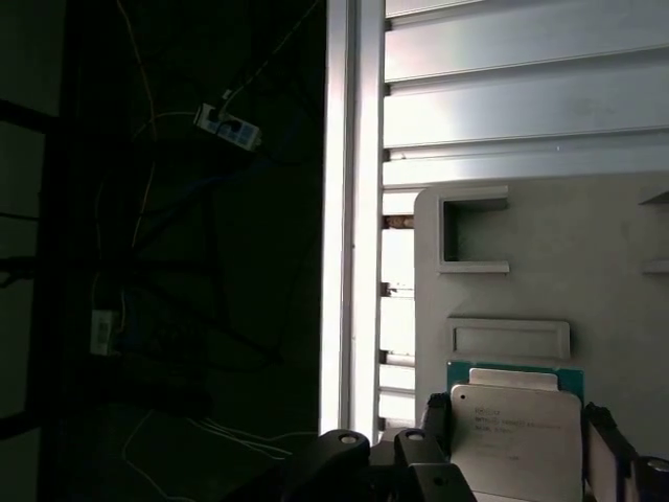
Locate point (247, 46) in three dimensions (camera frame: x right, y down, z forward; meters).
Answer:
(-0.236, -0.587, 1.137)

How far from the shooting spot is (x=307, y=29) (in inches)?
41.95

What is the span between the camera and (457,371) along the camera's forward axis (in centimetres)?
14.8

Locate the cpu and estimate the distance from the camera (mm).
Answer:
(516, 446), 130 mm

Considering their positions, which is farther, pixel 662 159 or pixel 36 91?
pixel 36 91

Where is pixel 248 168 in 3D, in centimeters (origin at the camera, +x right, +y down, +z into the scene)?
(-23.1, -24.7, 113.7)

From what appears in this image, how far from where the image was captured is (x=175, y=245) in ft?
4.05

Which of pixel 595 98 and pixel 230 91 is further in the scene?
pixel 230 91

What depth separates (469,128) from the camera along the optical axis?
20.4 cm

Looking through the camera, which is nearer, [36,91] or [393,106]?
[393,106]

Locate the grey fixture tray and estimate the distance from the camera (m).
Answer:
(606, 241), 0.161 m

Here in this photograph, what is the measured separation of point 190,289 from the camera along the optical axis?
1.22 m

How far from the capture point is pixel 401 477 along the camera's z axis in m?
0.11

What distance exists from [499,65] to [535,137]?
0.127 feet

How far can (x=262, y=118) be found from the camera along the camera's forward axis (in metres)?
1.12

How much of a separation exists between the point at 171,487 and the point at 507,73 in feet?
4.69

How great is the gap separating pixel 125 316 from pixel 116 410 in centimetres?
30.8

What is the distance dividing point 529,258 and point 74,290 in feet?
5.01

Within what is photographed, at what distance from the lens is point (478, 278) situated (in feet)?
0.57
